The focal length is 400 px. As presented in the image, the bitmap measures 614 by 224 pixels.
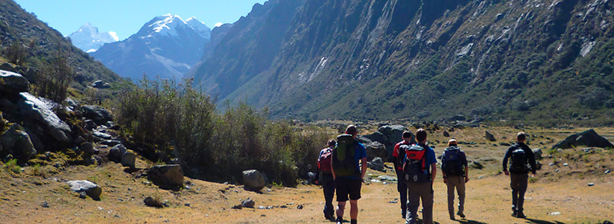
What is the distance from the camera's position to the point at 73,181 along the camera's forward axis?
9.90 meters

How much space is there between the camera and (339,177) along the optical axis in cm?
750

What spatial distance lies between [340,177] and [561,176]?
13207mm

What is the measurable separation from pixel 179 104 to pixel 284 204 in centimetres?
615

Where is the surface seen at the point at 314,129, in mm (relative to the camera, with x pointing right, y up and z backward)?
(465, -1040, -23641)

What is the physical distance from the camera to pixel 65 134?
11.6 m

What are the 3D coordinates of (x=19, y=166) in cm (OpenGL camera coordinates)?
(-691, -130, -955)

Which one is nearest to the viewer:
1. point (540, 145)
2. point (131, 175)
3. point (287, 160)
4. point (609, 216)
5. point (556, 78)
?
point (609, 216)

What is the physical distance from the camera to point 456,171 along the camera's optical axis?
31.6 feet

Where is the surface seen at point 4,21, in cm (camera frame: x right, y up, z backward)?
(-3868, 1159, -5097)

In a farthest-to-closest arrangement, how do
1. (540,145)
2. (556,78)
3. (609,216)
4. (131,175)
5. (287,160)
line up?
(556,78) → (540,145) → (287,160) → (131,175) → (609,216)

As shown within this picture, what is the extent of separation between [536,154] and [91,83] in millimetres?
35807

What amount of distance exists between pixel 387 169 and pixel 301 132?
7.38m

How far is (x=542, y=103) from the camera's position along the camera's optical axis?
2901 inches

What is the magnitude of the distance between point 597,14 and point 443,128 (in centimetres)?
4970

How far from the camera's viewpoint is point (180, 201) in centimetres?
1096

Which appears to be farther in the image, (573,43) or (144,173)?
(573,43)

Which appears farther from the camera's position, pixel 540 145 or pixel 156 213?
pixel 540 145

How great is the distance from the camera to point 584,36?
257 feet

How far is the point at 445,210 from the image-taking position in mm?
10820

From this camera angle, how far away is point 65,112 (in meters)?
12.3

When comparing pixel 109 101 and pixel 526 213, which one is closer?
pixel 526 213

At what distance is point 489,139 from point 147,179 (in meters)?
40.4
